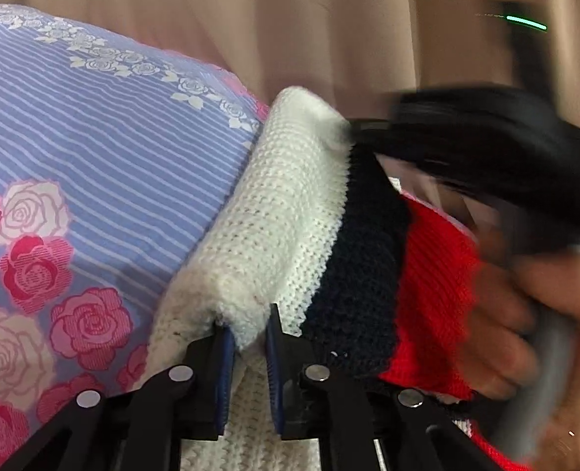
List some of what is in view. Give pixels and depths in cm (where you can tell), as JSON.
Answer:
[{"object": "small knit sweater", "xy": [289, 221], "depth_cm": 13.7}, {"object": "bed sheet", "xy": [52, 132]}]

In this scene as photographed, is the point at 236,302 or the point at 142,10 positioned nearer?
the point at 236,302

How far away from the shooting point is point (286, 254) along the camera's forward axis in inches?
5.17

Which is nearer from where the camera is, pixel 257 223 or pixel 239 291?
pixel 239 291

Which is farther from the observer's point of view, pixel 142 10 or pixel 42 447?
pixel 142 10

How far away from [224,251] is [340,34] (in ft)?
0.886

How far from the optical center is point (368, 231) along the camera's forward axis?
6.50 inches

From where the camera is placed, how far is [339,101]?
0.321m

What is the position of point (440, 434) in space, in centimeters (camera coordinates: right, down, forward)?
(3.9, 4.7, 5.7)

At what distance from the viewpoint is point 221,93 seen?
0.204 meters

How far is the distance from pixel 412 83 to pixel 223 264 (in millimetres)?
289

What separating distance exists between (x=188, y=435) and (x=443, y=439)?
64mm

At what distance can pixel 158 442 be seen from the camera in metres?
0.049

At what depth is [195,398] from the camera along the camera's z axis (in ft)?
0.221

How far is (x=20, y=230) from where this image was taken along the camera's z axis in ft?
0.364

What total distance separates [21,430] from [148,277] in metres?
0.101

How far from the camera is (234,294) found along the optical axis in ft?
0.338

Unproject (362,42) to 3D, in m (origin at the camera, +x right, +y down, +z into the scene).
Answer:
(0.079, -0.194, 0.260)
